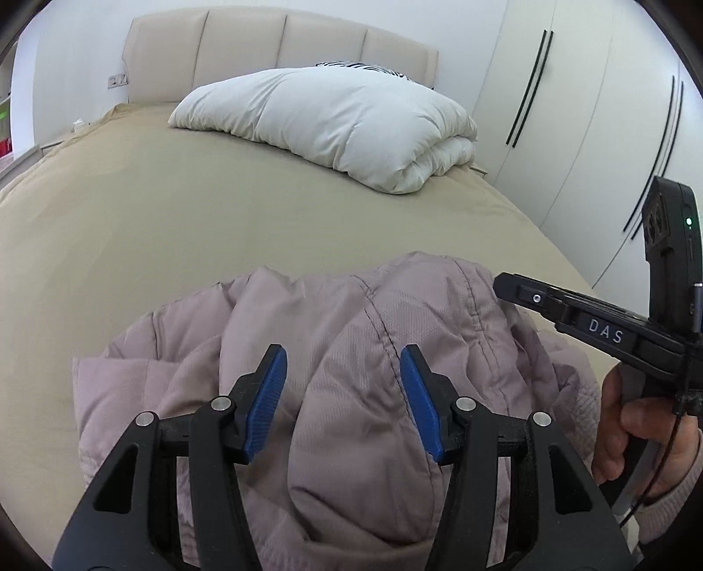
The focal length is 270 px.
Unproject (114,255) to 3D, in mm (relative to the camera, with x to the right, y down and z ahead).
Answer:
(-299, -38, 264)

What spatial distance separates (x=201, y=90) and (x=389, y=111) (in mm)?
680

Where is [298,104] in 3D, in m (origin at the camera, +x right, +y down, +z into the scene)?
(-0.102, -0.406, 0.517)

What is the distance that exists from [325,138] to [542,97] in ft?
5.501

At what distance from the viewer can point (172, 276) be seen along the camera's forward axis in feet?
0.875

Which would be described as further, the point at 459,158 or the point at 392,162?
the point at 459,158

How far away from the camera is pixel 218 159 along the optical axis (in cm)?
53.2

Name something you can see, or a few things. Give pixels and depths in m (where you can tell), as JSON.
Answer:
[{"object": "folded white duvet", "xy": [333, 123], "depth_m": 0.501}, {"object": "mauve puffer jacket", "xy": [351, 333]}, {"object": "beige bed", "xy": [175, 219], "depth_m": 0.345}]

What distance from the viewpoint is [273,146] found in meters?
0.645

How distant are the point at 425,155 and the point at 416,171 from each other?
0.109m

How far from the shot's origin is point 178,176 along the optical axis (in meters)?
0.444

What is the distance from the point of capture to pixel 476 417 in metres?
0.066

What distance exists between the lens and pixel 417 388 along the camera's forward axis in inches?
3.56

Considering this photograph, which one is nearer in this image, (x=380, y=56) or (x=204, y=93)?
(x=204, y=93)

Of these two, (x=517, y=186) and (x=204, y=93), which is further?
(x=517, y=186)

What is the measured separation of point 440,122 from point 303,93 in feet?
1.068

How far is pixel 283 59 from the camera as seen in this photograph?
3.514ft

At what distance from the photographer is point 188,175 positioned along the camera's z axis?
17.95 inches
